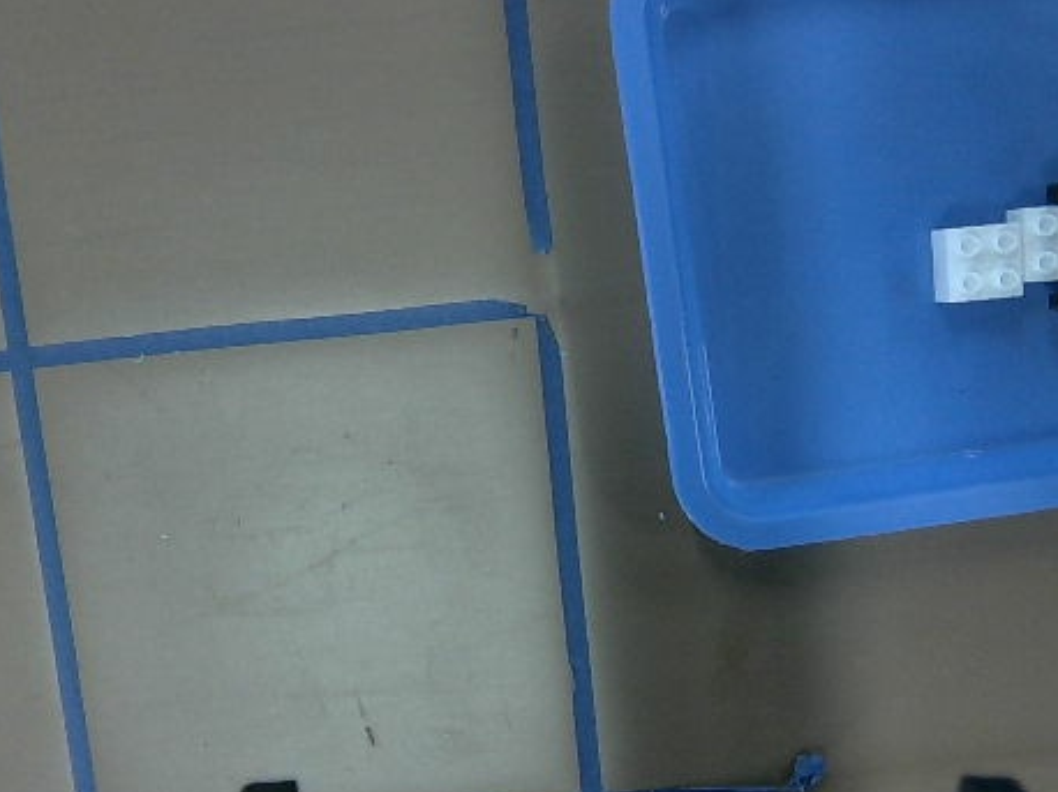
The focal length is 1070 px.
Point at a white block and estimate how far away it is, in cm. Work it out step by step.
Location: (978, 257)
Edges: (935, 266), (1023, 260)
Span in the image = √((1023 - 935)² + (266 - 260)²) = 88 px
True span ≈ 3.7 cm
Distance = focal length · true span / span in the image = 1070 · 3.7 / 88 = 45.0 cm
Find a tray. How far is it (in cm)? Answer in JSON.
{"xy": [865, 72], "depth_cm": 47.2}
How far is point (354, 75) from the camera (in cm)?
47.3
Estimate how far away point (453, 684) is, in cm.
50.6
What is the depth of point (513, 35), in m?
0.470
